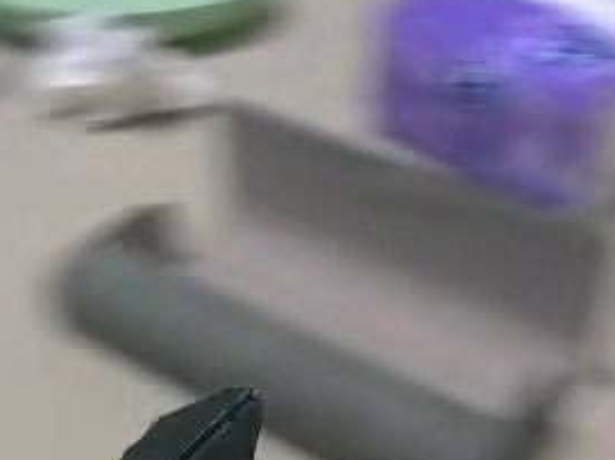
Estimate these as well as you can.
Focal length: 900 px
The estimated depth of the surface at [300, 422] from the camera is 24.4 cm.
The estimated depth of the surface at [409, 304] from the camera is 30.5 cm.
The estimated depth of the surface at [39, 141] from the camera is 41.1 cm.
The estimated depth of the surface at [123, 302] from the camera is 27.7 cm.
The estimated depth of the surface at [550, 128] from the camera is 35.0 cm.
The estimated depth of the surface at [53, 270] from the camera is 32.2 cm.
